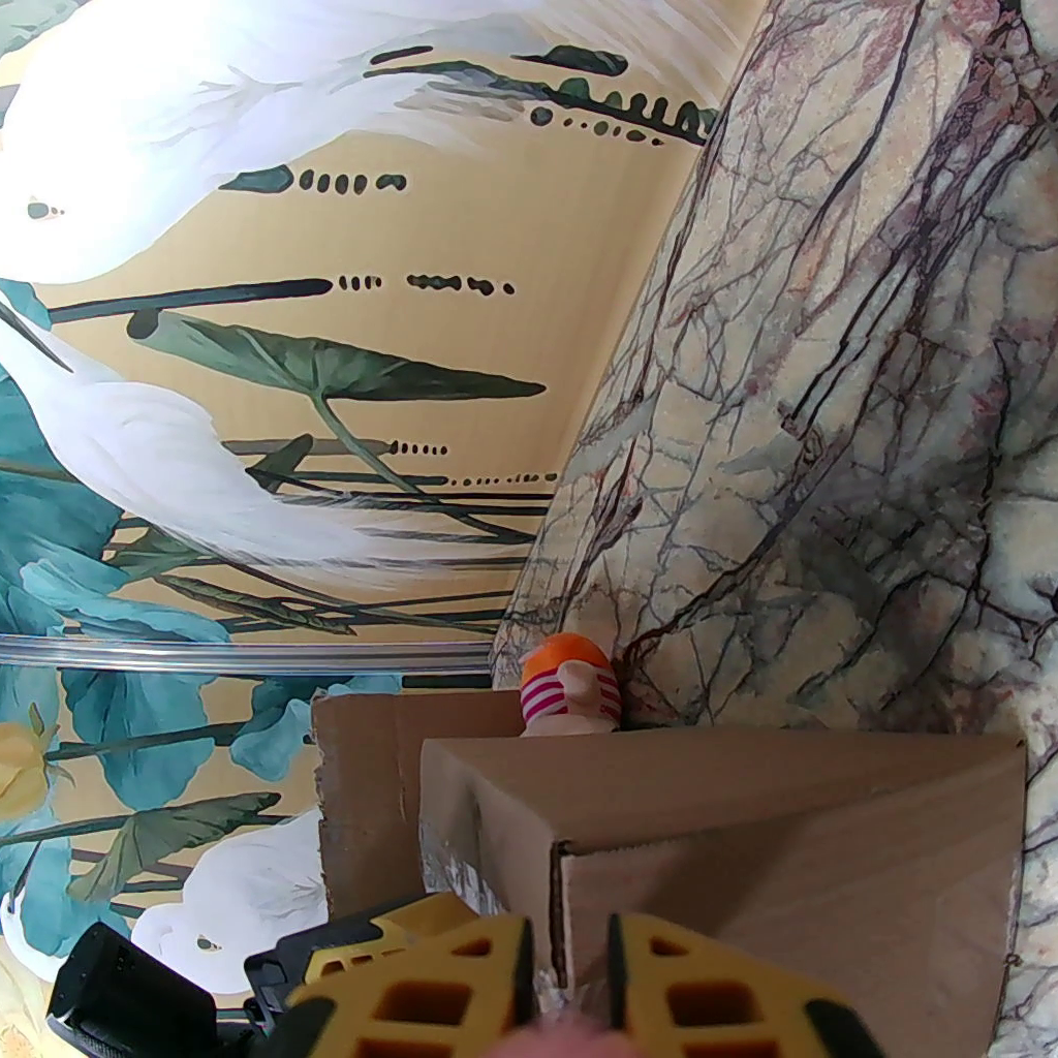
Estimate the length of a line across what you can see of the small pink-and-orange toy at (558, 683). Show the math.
Actual size ≈ 6.8 cm
Edge pixels: (521, 685), (617, 682)
Size in the image = √((617 - 521)² + (685 - 682)²) = 96 px
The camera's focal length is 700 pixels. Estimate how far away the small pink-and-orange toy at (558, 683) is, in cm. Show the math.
Distance from the camera = focal length · actual size / size in the image = 700 · 6.8 / 96 = 49.6 cm
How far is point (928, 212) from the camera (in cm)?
22.3
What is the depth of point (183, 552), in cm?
69.8
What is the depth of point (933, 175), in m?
0.217
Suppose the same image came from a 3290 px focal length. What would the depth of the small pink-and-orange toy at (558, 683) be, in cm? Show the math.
Distance from the camera = focal length · actual size / size in the image = 3290 · 6.8 / 96 = 233.0 cm
